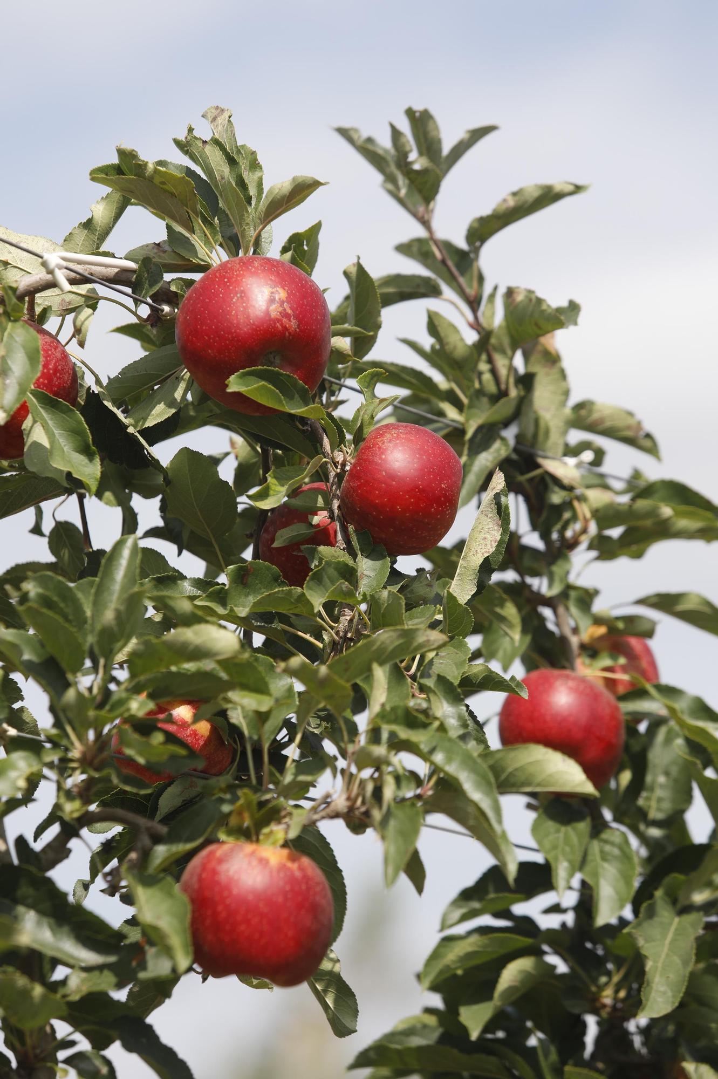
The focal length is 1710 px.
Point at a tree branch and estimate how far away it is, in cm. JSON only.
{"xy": [97, 272], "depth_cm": 89.5}
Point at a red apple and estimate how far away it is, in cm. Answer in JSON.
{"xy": [252, 327], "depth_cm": 81.0}
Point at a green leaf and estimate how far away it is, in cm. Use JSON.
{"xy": [484, 541], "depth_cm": 83.4}
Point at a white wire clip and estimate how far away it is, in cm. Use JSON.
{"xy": [86, 260], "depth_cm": 87.7}
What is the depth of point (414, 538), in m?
0.832
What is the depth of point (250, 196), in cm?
89.1
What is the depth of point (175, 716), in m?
0.849
